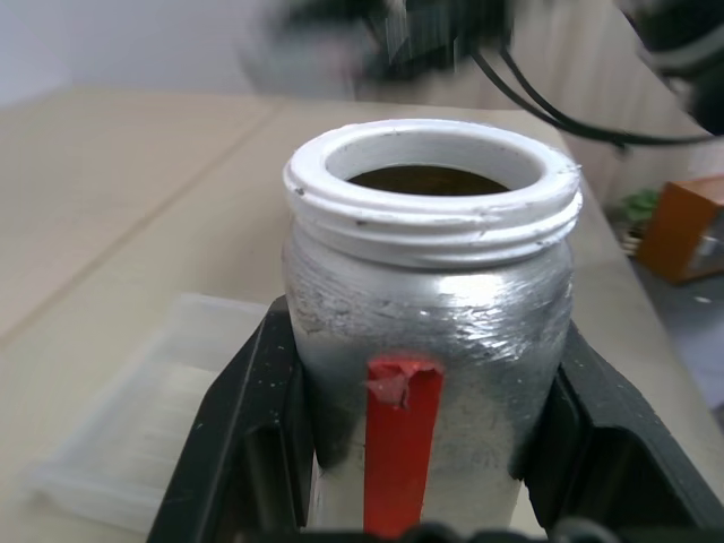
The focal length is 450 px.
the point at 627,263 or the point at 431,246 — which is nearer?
the point at 431,246

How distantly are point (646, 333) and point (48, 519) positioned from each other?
317 mm

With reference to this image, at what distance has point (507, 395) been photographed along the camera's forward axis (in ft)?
0.20

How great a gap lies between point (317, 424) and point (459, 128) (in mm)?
53

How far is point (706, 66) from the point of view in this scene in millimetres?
238

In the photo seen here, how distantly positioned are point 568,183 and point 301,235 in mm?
36

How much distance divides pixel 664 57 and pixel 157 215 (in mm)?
374

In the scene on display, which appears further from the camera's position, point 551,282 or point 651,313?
point 651,313

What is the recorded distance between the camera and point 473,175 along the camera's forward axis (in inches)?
2.87

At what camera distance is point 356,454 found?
69 mm

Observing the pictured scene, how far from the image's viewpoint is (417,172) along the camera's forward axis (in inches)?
2.94

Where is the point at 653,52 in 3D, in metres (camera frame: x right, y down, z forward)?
(0.165, -0.125, 0.250)

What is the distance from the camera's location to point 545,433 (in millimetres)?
69

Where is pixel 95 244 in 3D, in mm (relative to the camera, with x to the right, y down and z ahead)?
(-205, -22, 340)

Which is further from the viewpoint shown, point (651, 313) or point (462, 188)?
point (651, 313)

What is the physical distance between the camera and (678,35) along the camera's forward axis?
0.23 meters

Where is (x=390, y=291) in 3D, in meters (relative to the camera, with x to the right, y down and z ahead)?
(0.004, 0.002, 0.056)

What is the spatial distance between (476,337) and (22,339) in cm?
29.5

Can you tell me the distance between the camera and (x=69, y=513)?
6.68 inches

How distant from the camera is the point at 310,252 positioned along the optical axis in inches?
2.37

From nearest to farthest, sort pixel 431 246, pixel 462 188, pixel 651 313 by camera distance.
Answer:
pixel 431 246 → pixel 462 188 → pixel 651 313

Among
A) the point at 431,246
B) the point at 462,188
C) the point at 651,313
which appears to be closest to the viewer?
the point at 431,246

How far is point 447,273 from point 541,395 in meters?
0.03
